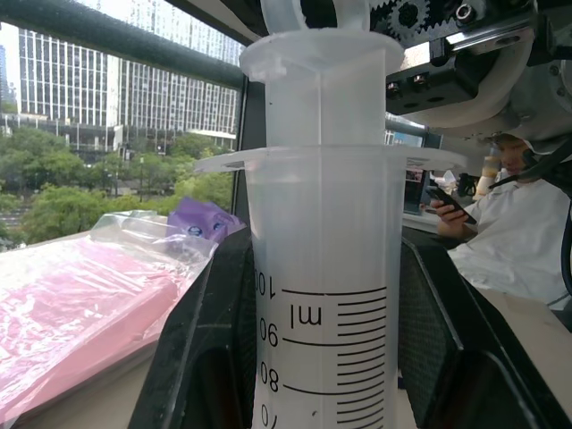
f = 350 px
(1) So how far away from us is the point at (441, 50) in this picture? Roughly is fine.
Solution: 4in
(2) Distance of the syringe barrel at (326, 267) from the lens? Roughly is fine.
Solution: 3in
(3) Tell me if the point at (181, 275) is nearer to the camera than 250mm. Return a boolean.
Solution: false
